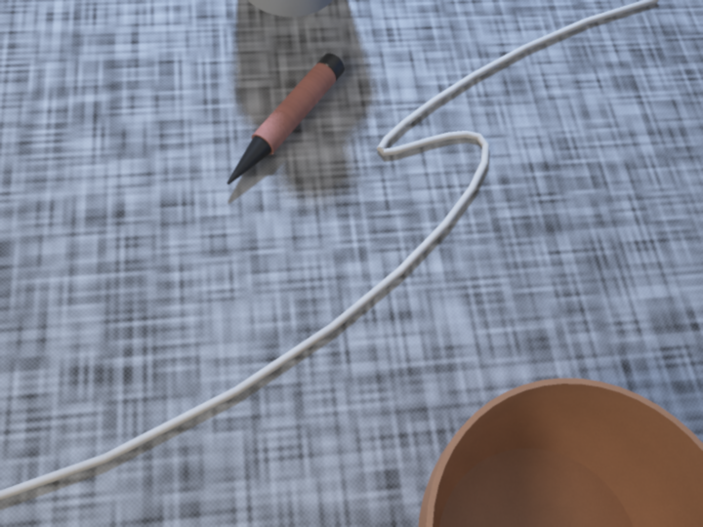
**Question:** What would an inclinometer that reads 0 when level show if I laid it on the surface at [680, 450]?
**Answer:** 88°

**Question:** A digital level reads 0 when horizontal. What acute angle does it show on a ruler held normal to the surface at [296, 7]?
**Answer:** 0°

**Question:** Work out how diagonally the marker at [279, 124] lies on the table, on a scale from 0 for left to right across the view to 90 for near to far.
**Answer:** 57°

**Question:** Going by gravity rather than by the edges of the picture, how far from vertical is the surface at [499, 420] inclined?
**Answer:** 12°

